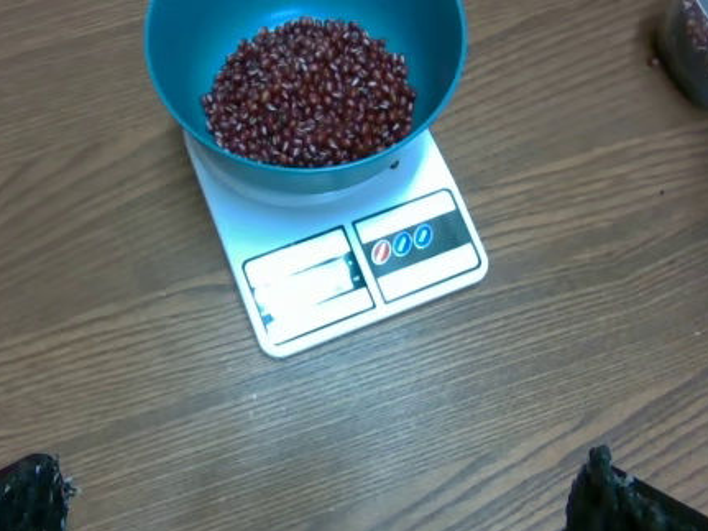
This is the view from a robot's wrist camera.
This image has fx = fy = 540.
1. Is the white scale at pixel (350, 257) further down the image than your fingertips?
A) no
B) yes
A
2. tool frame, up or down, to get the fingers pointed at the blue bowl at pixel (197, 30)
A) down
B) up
B
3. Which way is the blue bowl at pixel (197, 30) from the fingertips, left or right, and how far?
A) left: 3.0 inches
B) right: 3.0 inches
A
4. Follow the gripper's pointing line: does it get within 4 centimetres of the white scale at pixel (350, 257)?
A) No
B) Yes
A
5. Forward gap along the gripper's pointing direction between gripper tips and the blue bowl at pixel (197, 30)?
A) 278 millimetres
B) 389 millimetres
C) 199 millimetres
A
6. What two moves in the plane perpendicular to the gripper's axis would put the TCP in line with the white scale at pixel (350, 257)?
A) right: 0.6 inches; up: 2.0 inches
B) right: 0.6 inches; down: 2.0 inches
B
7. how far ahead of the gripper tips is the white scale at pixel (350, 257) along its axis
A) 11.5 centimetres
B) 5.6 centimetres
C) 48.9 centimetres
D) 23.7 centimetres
D
